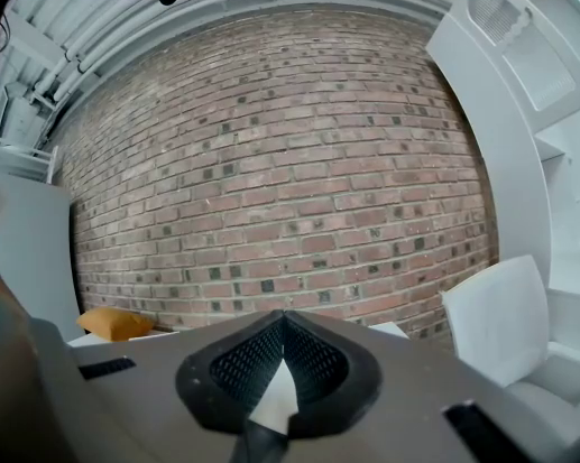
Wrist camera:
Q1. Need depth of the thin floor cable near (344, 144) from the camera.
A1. not in view

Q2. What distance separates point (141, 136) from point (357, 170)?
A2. 96.0 centimeters

